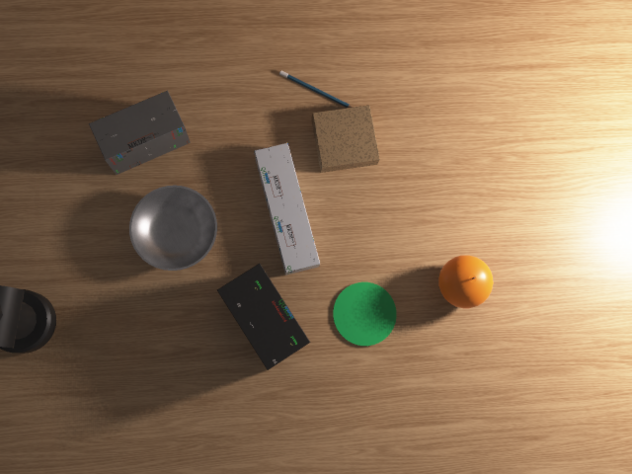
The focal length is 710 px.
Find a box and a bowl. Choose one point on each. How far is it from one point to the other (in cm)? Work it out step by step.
Box: pixel (139, 132), depth ≈ 101.0 cm
Bowl: pixel (173, 227), depth ≈ 106.3 cm
Offset across the image ≈ 13.8 cm
Depth offset = 106.3 - 101.0 = 5.3 cm
Total distance = √(offset across the image² + depth offset²) = √(13.8² + 5.3²) = 14.8 cm
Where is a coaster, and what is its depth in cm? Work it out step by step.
Position in the image: (364, 313)
Edges: (333, 314), (396, 314)
Apparent span = 396 - 333 = 63 px
Real span ≈ 9.4 cm
Distance = focal length × real span / apparent span = 710 × 9.4 / 63 = 105.9 cm
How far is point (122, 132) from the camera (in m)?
1.009
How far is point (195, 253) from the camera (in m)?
1.050
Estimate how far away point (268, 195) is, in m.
1.052
